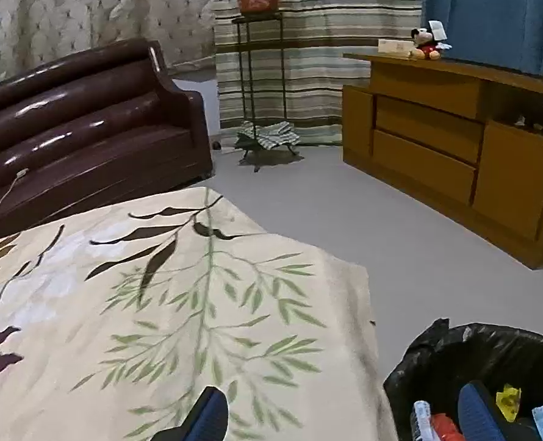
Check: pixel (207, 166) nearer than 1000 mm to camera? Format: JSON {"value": false}
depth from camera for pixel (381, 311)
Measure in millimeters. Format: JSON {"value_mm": 1083}
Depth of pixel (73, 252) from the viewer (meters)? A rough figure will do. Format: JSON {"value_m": 0.42}
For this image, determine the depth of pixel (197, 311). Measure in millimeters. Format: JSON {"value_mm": 269}
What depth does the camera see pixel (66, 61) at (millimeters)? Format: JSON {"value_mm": 2025}
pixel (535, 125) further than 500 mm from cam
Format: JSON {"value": true}
